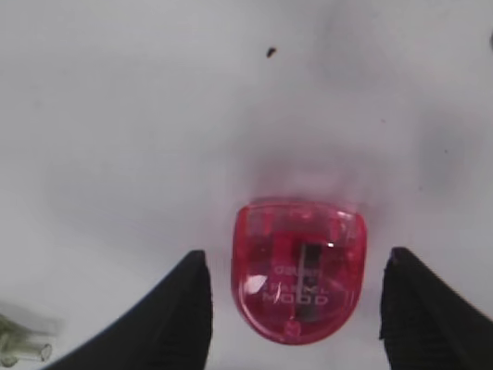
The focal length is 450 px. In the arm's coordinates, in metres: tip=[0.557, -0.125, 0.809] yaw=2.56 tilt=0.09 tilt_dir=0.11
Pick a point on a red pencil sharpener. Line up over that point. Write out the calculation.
Red pencil sharpener: pixel (298, 270)
Spot straight below the gripper: (294, 262)
Gap right in the image: about 0.001 m
Gap up in the image: about -0.002 m
Image right, in the arm's axes = (cos(yaw), sin(yaw)) = (cos(2.56), sin(2.56)) = (-0.836, 0.549)
Image up, in the arm's axes = (-sin(yaw), cos(yaw)) = (-0.549, -0.836)
Move = gap right * image right + gap up * image up = 0.001 * (-0.836, 0.549) + (-0.002) * (-0.549, -0.836) = (0.000, 0.002) m
New position = tip + move = (0.557, -0.125) + (0.000, 0.002) = (0.557, -0.123) m
Distance to move = sqrt(0.000^2 + 0.002^2) = 0.002 m
Lined up already (within 0.02 m)? 0.002 < 0.02, so yes
